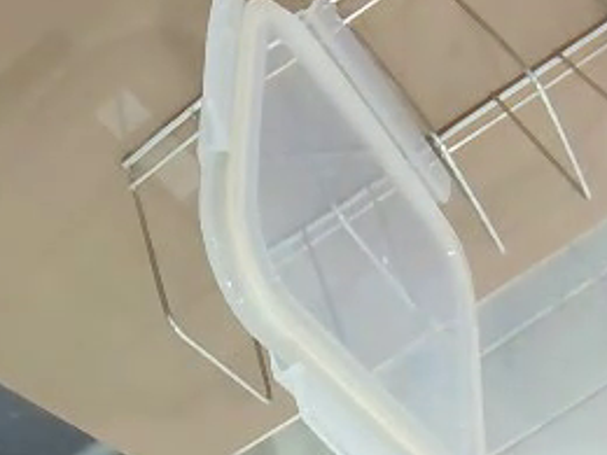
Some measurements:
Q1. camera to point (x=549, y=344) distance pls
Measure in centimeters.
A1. 156.0 centimeters.

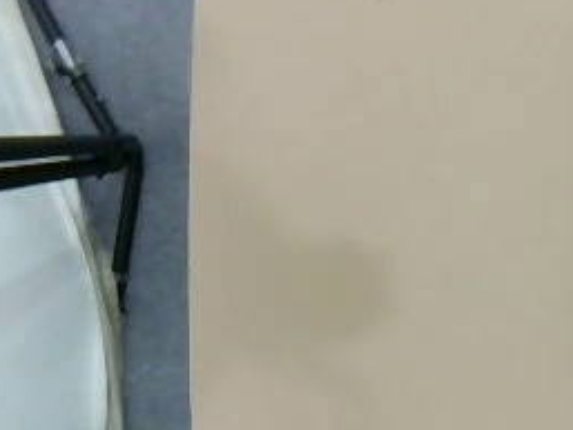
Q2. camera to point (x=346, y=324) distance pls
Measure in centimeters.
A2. 33.7 centimeters.

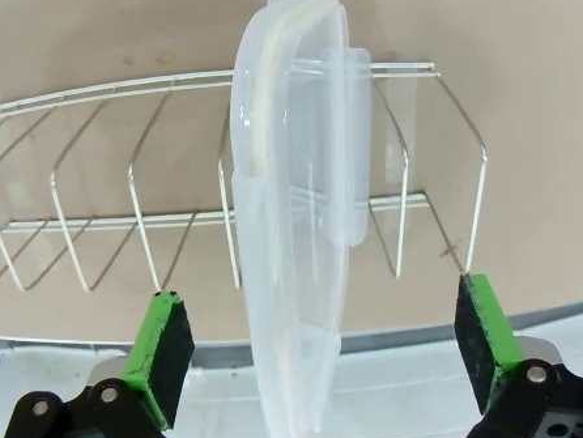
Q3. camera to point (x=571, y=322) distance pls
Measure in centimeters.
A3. 155.6 centimeters.

